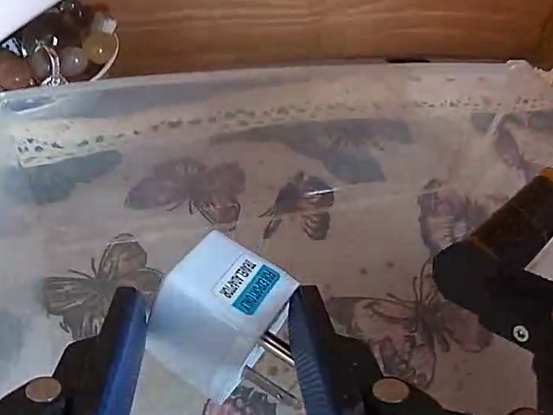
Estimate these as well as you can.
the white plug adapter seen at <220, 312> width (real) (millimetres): 27
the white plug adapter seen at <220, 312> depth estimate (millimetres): 108
